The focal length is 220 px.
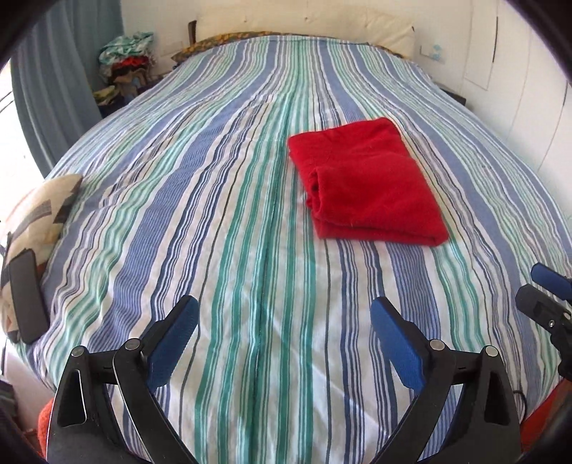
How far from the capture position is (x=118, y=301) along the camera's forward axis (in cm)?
19.4

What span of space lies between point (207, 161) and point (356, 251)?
0.281m

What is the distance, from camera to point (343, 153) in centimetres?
32.0

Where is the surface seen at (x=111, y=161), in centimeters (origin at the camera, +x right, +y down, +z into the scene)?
(-41.8, -17.9, 39.4)

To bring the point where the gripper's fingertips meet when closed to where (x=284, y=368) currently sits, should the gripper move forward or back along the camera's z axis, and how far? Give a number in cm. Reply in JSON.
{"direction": "forward", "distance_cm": 3.1}

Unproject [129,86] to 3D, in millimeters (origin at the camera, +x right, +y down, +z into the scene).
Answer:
(-1320, -1283, 1221)

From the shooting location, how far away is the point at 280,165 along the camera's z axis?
0.331m

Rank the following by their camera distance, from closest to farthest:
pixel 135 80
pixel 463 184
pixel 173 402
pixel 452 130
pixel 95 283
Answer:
1. pixel 173 402
2. pixel 95 283
3. pixel 463 184
4. pixel 452 130
5. pixel 135 80

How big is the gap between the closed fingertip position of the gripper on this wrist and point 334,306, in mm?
86

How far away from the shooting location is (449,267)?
208mm

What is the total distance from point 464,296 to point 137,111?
107.4 cm

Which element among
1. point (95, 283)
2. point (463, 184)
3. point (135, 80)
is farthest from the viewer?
point (135, 80)

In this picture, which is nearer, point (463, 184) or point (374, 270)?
point (374, 270)

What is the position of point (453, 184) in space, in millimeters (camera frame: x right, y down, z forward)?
(305, -92, 303)

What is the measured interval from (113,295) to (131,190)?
202 millimetres

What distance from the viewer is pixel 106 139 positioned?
1.622ft

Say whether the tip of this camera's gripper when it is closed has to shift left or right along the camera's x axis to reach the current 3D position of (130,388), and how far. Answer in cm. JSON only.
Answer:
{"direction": "left", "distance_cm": 4.5}

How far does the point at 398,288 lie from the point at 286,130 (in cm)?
35.6

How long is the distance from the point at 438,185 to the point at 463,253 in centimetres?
14.2

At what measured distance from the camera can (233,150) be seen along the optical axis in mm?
364

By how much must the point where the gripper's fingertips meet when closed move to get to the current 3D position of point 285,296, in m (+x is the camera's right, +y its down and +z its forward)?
(0.002, 0.022, 0.072)

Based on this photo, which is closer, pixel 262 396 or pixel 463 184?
pixel 262 396

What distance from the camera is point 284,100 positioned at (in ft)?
1.738

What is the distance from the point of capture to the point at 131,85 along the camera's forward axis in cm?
122.3

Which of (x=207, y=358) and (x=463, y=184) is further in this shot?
(x=463, y=184)

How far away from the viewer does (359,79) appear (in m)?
0.812
